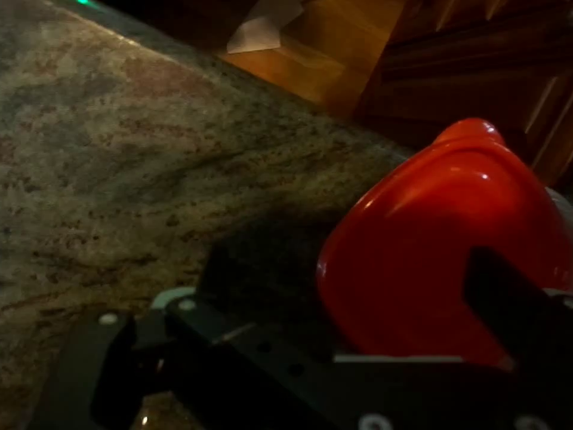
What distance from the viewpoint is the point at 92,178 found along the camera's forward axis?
13.02 inches

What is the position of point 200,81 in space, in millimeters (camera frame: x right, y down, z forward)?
(-65, -100, 327)

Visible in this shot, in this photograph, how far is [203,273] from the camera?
365 mm

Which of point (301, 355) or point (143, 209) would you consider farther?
point (143, 209)

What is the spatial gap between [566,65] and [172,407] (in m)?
0.585

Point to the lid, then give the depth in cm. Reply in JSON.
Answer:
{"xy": [433, 238], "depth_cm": 29.8}

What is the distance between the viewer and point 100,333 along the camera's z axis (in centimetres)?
9.9

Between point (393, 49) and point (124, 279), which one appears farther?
point (393, 49)

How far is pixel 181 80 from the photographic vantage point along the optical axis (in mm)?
325

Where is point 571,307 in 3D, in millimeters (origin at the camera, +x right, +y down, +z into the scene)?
(74, 24, 118)

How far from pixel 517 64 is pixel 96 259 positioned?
0.612 m

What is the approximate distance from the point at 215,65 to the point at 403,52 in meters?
0.875

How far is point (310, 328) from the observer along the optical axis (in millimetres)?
396

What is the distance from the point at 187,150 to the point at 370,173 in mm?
151

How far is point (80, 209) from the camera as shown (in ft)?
1.099

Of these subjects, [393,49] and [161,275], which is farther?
[393,49]

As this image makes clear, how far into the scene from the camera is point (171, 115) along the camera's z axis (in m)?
0.330

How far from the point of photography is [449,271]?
30.4 cm
